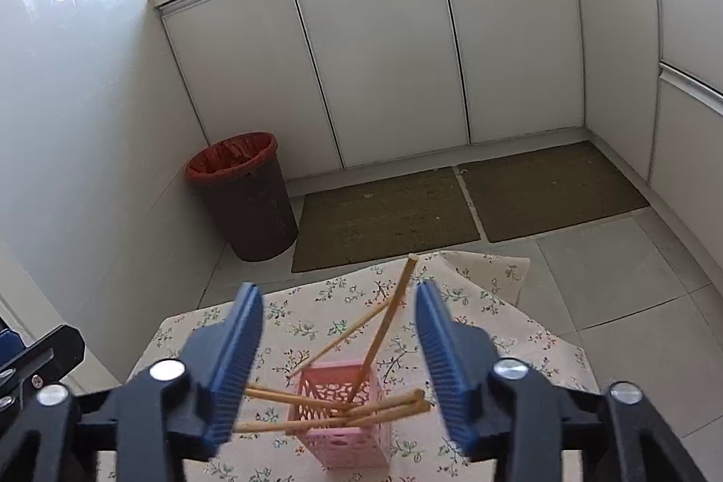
Q: Before I pick it up, is the red waste bin wider than 0.1 meters?
A: yes
Q: What is the length of the red waste bin at its widest or tallest, whichever is longer?
A: 0.363 meters
